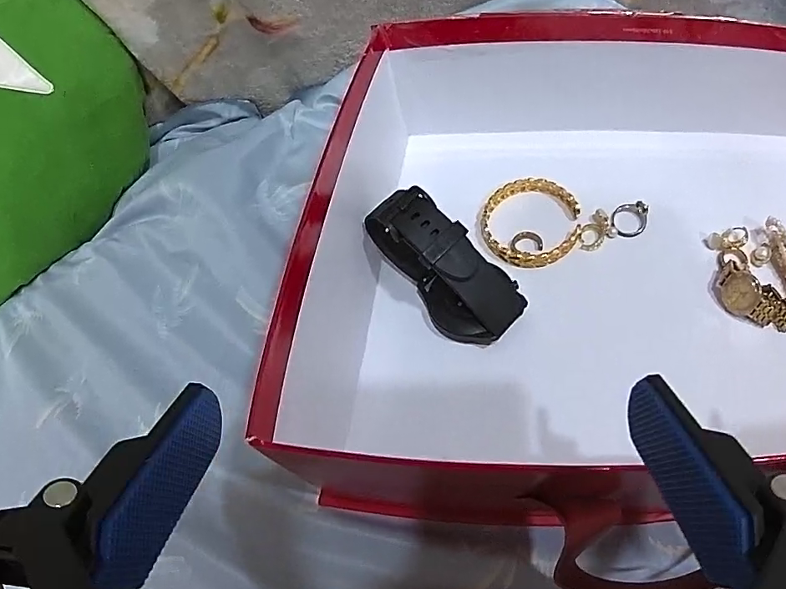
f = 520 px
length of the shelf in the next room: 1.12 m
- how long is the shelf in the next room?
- the shelf in the next room is 1.12 m long.
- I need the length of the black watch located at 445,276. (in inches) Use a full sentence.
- From one end to the other, the black watch located at 445,276 is roughly 3.3 inches.
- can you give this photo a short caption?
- jewellery laid out in an open box
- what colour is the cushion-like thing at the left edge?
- it's green with a bit of white on it.
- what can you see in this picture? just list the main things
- open box, watches, bracelet, rings, cushion, gripper fingers
